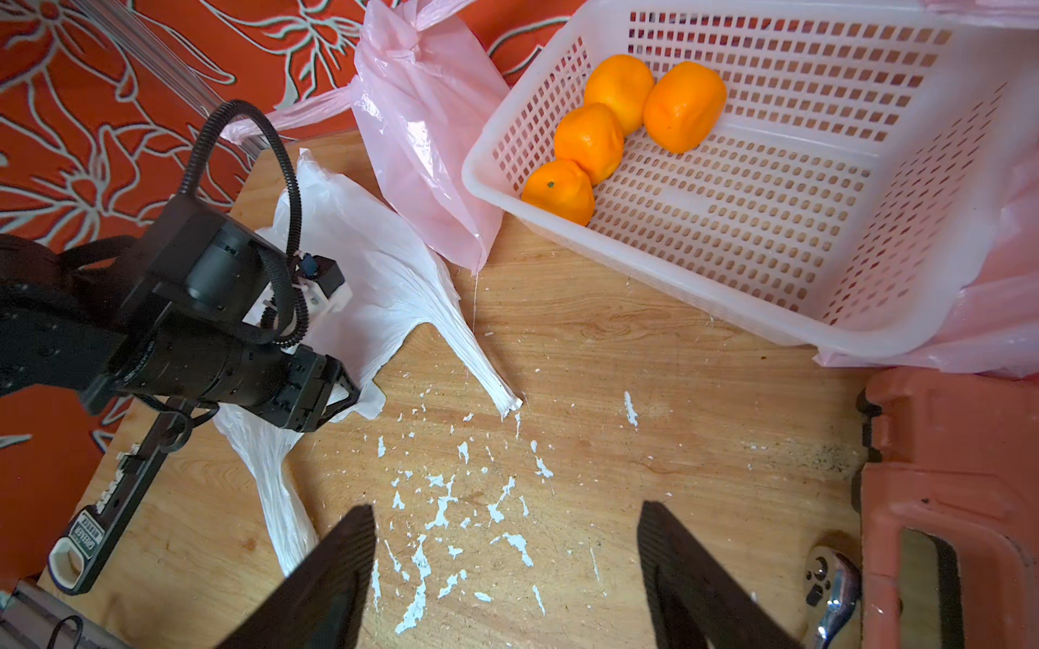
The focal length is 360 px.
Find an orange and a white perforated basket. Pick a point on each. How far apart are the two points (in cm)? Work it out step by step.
Orange: at (687, 95), depth ≈ 34.1 cm
White perforated basket: at (820, 226), depth ≈ 32.2 cm
Gap in the image plane ≈ 16.1 cm
Depth gap = 34.1 - 32.2 = 1.9 cm
Total distance = √(gap in the image plane² + depth gap²) = √(16.1² + 1.9²) = 16.2 cm
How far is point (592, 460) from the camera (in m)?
0.311
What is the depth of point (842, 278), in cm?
28.4
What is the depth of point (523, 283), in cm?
40.6
